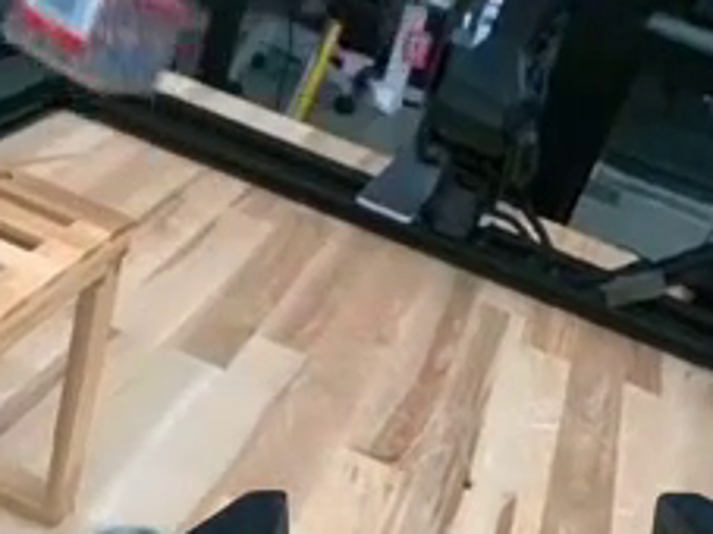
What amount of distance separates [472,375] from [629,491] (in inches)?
5.42

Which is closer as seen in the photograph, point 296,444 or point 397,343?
point 296,444

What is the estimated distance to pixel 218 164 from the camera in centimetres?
90.2

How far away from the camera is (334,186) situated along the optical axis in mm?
902

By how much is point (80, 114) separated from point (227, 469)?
46.7 cm

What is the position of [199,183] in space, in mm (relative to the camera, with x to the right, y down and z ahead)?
(-133, -69, 870)

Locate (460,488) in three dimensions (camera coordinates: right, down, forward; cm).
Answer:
(6.3, 13.4, 60.6)

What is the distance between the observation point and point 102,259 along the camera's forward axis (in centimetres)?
40.9

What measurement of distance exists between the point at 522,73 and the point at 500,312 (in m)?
0.19

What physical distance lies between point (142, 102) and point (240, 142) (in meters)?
0.10

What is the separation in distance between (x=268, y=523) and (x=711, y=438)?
27.84 inches

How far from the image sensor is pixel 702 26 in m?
1.11

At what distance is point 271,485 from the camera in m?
0.56

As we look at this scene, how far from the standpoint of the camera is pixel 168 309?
2.262ft

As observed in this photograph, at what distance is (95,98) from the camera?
0.92 metres

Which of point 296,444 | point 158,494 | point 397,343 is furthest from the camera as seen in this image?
point 397,343

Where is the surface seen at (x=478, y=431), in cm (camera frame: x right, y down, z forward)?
(8.1, 11.0, 66.5)

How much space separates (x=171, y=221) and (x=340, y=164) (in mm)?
208

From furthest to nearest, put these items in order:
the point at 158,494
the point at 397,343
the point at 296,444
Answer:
1. the point at 397,343
2. the point at 296,444
3. the point at 158,494

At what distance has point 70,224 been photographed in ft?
1.37

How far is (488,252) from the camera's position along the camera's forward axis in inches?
34.32

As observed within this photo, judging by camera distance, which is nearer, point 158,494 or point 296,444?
point 158,494
